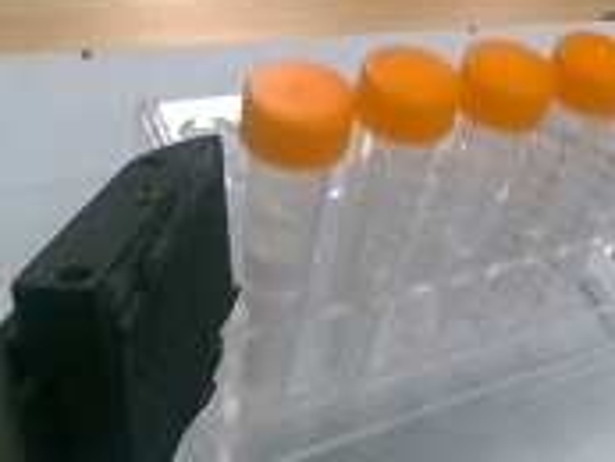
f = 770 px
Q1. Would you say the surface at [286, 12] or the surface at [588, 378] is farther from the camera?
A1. surface at [286, 12]

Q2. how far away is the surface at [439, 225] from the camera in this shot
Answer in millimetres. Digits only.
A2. 190

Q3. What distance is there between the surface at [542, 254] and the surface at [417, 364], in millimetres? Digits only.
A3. 53

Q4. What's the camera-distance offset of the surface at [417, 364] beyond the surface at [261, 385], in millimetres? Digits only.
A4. 32

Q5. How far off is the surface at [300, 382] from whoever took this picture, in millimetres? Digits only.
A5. 206

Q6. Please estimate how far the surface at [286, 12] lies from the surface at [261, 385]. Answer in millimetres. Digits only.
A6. 288

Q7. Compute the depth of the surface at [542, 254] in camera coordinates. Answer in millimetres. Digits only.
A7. 201

